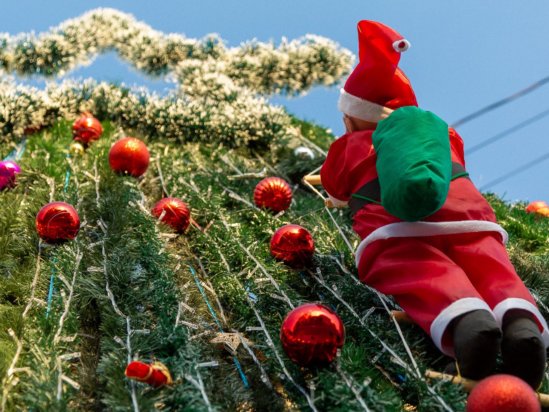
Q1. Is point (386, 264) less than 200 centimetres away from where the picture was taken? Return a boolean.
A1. true

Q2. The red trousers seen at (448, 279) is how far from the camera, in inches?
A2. 43.6 inches

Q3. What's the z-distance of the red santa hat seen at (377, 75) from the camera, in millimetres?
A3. 1331 millimetres

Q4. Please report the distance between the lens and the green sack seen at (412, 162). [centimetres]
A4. 111.3 centimetres

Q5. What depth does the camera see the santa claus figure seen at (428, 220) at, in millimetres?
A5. 1187 millimetres

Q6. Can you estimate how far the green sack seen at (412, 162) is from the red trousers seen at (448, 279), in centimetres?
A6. 16.8 centimetres

